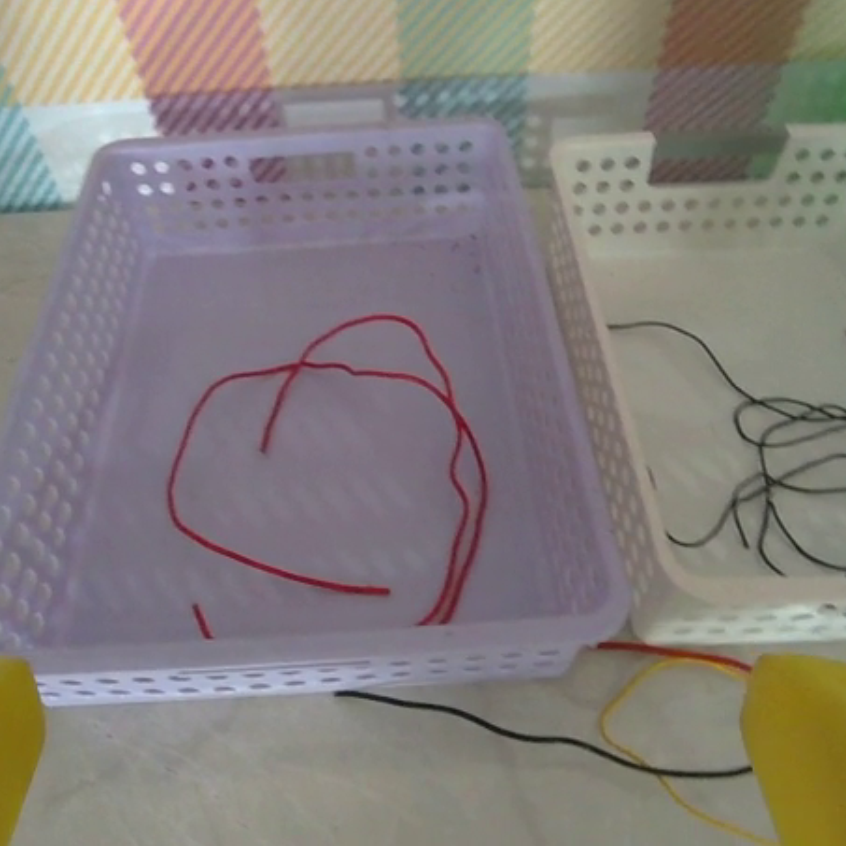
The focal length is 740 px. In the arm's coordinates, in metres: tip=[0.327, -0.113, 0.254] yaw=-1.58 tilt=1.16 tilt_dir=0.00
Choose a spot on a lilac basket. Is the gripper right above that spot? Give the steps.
Lilac basket: at (42, 510)
Going straight down, the gripper lands: below the image
Gap right in the image ≈ -0.163 m
Gap up in the image ≈ 0.156 m
Image right, in the arm's axes = (cos(yaw), sin(yaw)) = (cos(-1.58), sin(-1.58)) = (-0.009, -1.000)
Image up, in the arm's axes = (-sin(yaw), cos(yaw)) = (1.000, -0.009)
Move = gap right · image right + gap up · image up = -0.163 · (-0.009, -1.000) + 0.156 · (1.000, -0.009) = (0.157, 0.162) m
New position = tip + move = (0.327, -0.113) + (0.157, 0.162) = (0.484, 0.049) m
Length of the move = √(0.157² + 0.162²) = 0.226 m
Lined up (within 0.02 m)? 0.226 ≥ 0.02, so no
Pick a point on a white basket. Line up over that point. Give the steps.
White basket: at (620, 436)
Going straight down, the gripper lands: below the image
Gap right in the image ≈ 0.097 m
Gap up in the image ≈ 0.163 m
Image right, in the arm's axes = (cos(yaw), sin(yaw)) = (cos(-1.58), sin(-1.58)) = (-0.009, -1.000)
Image up, in the arm's axes = (-sin(yaw), cos(yaw)) = (1.000, -0.009)
Move = gap right · image right + gap up · image up = 0.097 · (-0.009, -1.000) + 0.163 · (1.000, -0.009) = (0.162, -0.098) m
New position = tip + move = (0.327, -0.113) + (0.162, -0.098) = (0.489, -0.211) m
Length of the move = √(0.162² + (-0.098)²) = 0.189 m
Lined up already (within 0.02 m)? 0.189 ≥ 0.02, so no
